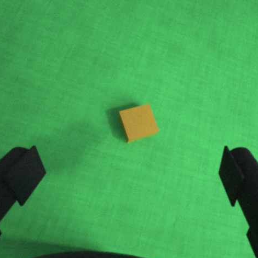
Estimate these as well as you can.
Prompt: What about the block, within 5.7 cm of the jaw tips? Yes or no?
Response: No.

